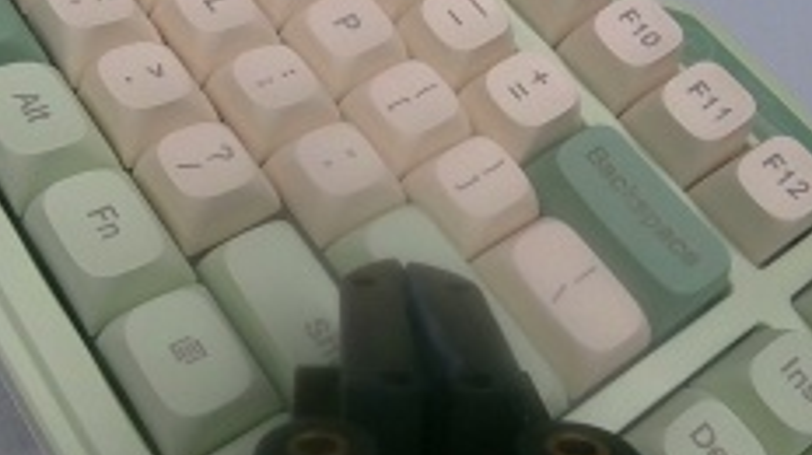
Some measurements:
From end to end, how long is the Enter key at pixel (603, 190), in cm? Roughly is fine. Roughly 3 cm at its longest.
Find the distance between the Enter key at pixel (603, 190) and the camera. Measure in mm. Depth: 125 mm.
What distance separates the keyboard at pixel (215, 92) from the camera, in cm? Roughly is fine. Roughly 13 cm from the viewpoint.
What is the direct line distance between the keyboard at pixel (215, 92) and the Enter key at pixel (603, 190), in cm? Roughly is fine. That's roughly 7 cm.
